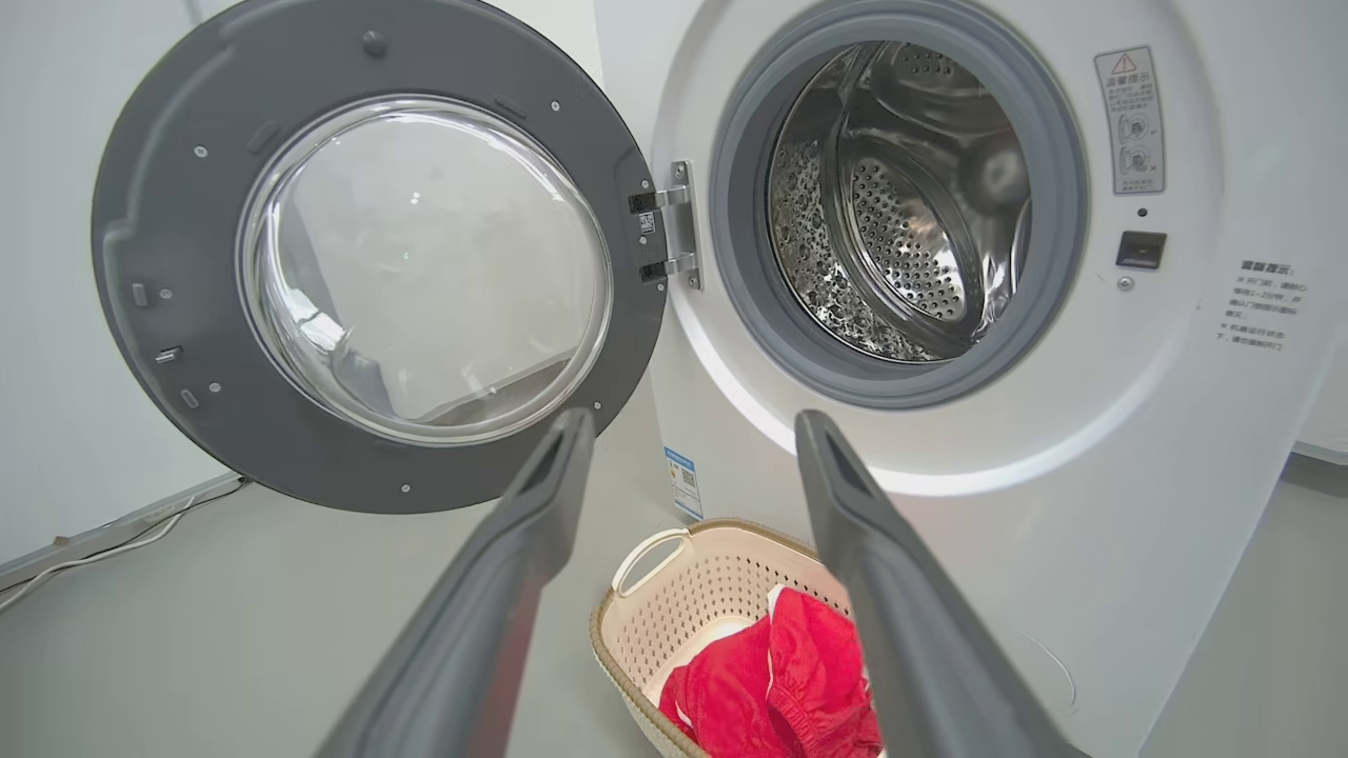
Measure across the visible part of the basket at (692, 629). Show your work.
True span ~ 21.7 cm
Endpoints: (623, 698), (787, 538)
Span in pixels = sqrt((787 - 623)**2 + (698 - 538)**2) = 229 px
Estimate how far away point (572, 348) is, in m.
0.49
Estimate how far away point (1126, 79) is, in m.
0.25
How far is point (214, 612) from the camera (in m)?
0.73
